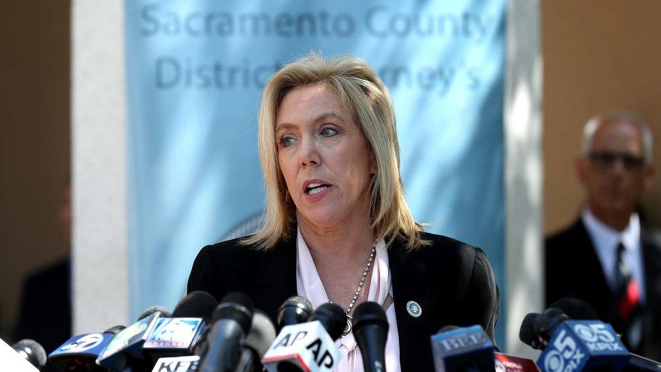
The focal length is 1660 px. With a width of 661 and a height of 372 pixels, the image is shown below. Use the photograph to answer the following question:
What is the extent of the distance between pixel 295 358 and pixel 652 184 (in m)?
9.51

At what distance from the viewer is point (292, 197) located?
606 centimetres

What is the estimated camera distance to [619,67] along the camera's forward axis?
12.9m

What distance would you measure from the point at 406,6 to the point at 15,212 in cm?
638

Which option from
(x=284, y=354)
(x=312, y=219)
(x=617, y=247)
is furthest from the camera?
(x=617, y=247)

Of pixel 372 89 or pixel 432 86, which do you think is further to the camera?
pixel 432 86

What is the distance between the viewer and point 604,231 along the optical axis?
1183 cm

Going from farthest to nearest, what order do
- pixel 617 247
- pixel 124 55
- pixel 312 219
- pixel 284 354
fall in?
pixel 617 247
pixel 124 55
pixel 312 219
pixel 284 354

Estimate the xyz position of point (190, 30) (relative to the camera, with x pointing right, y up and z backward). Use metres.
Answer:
(-0.65, 0.72, -7.71)

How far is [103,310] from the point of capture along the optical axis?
874 centimetres

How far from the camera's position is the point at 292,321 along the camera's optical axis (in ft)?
13.3

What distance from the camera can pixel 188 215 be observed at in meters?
7.83

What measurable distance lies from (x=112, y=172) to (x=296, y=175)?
3.03 metres

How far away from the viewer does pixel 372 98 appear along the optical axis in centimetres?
620

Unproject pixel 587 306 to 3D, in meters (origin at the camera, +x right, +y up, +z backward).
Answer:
(0.67, -0.32, -4.35)

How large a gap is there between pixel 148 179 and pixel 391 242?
1903 millimetres

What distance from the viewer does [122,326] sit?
462 centimetres

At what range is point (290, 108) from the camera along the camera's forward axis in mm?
6102

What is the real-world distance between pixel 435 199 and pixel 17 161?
6.27 meters

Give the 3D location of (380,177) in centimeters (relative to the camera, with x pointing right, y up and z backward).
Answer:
(19, 3, -624)

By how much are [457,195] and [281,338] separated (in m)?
4.35

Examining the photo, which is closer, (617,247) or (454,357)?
(454,357)

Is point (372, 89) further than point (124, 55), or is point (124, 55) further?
point (124, 55)
